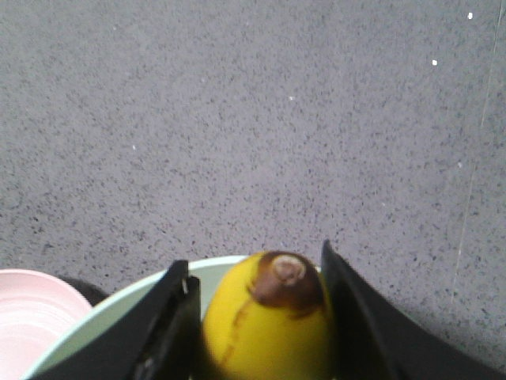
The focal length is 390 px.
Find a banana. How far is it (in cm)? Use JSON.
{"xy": [267, 324], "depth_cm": 8.4}
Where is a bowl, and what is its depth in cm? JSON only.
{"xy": [209, 269], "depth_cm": 17.4}
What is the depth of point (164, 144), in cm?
35.4
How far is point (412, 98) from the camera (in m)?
0.34
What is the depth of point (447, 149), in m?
0.30
